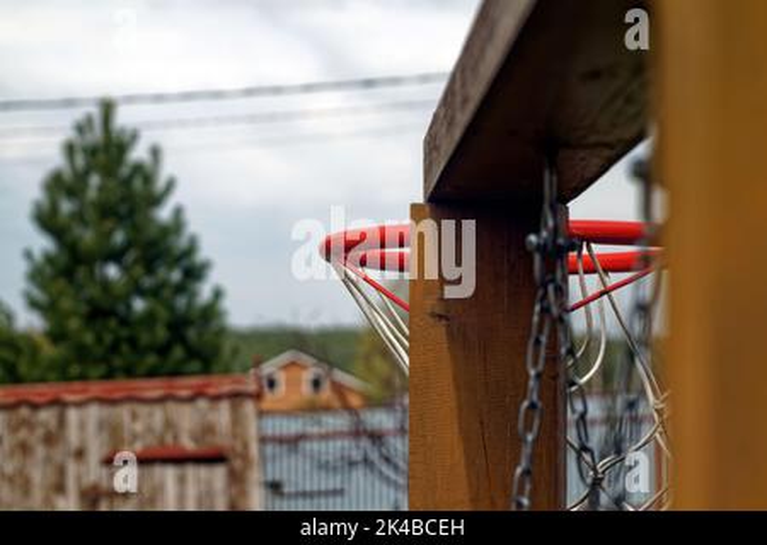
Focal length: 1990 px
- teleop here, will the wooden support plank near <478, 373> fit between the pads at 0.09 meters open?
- no
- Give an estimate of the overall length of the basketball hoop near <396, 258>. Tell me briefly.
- Looks like 0.41 meters.
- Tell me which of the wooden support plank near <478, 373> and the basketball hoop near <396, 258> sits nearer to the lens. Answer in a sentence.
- The wooden support plank is closest.
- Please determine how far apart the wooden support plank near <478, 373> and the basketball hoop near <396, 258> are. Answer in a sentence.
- It's about 0.74 meters.
